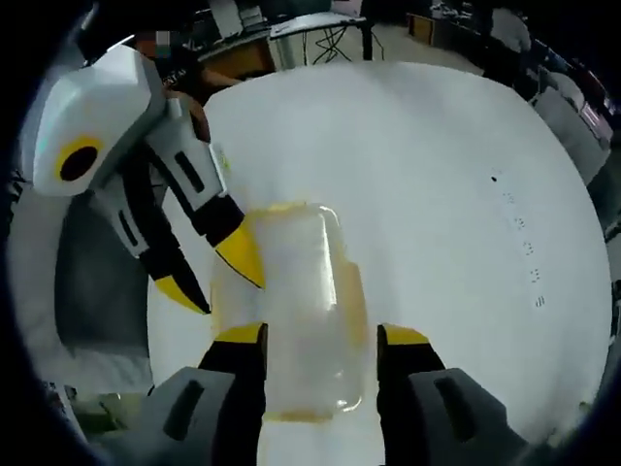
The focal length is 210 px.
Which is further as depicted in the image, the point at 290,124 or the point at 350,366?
the point at 290,124

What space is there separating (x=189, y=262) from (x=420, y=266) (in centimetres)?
29.8

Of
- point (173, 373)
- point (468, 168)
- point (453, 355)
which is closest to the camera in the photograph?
point (453, 355)

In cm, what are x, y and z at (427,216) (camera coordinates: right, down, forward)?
(13.4, -2.4, 22.7)

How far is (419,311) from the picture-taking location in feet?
0.617

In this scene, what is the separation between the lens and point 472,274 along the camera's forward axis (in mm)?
191

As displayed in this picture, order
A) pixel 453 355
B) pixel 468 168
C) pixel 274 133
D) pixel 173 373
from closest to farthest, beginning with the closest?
pixel 453 355 → pixel 173 373 → pixel 468 168 → pixel 274 133

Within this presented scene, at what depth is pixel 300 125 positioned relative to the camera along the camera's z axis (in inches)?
12.72

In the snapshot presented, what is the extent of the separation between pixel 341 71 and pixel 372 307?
553 mm

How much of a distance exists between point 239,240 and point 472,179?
1.046 feet

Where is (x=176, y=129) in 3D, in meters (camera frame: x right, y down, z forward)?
(-0.076, -0.057, 0.079)

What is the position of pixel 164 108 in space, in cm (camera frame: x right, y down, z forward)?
(-8.4, -7.0, 7.2)

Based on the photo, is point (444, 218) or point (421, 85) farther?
point (421, 85)

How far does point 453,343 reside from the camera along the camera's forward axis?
0.546 ft

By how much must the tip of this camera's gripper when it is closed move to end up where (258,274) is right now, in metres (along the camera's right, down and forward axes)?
(-0.051, -0.030, 0.003)

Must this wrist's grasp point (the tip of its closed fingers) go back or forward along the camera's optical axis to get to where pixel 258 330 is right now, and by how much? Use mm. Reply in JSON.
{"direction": "back", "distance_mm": 30}

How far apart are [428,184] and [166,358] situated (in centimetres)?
44.6

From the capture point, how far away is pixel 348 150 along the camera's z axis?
283mm

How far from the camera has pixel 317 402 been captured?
0.528 ft

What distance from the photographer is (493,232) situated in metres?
0.204

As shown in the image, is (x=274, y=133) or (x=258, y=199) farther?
(x=274, y=133)

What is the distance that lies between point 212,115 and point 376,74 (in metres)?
0.434

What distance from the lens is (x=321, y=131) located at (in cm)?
30.8

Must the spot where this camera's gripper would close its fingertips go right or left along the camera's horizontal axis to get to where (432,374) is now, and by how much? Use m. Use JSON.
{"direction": "right", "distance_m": 0.030}

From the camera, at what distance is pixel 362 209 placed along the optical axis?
242 mm

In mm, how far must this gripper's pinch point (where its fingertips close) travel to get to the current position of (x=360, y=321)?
79

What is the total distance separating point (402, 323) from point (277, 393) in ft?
0.503
